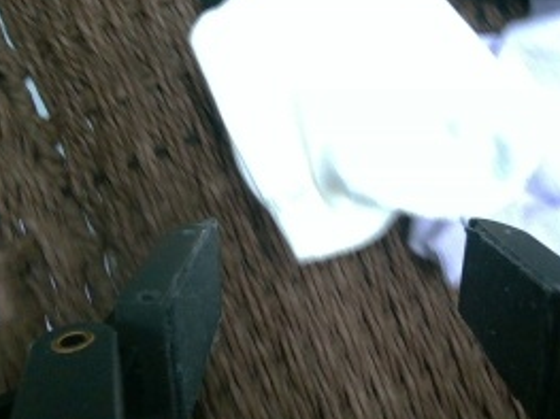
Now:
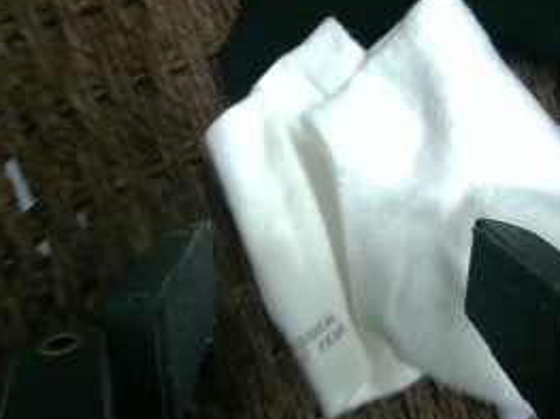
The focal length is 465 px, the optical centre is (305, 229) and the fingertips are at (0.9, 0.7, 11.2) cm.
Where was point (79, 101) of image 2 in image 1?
[86, 27]
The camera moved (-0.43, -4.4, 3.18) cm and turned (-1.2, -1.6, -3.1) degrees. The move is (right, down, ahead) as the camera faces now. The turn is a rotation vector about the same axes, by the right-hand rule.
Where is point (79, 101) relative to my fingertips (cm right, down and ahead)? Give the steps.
Match in image 1: (86, 27)
Lens distortion: small
Corrected for the turn = (86, 27) rotated by (1.2, 1.6, 3.1) degrees = (111, 7)
Disparity in y = 7 - 101 = -94 px
Pixels from centre = 7 - 229 = -222 px
Depth = (focal length × move down - pixels from centre × move ahead) / disparity = (465 × (-4.4) - (-222) × 3.18) / (-94) = (-2046 - (-705.96)) / (-94) = -1340.04 / (-94) = 14.3 cm
Right of the camera = (x - centre x) × depth / focal length = (79 - 305) × 14.3 / 465 = -7.0 cm
Down from the camera = (y - centre y) × depth / focal length = (101 - 229) × 14.3 / 465 = -3.9 cm
From the fingertips = (right, down, depth) - fingertips = (-7.0, -3.9, 14.3) - (0.9, 0.7, 11.2) = (-7.9, -4.6, 3.1) cm
Would closing now pinch that exact spot? no
